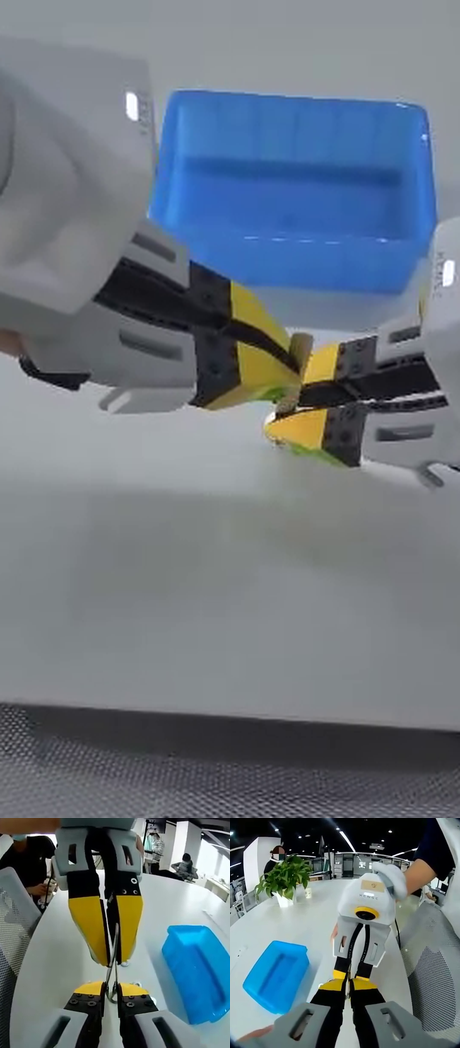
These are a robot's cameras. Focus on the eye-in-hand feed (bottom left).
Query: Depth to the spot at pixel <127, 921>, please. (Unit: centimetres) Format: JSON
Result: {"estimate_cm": 8.0}
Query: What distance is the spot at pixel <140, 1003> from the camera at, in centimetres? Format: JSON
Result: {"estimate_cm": 7.2}
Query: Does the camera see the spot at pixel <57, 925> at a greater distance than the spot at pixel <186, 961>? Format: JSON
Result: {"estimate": true}
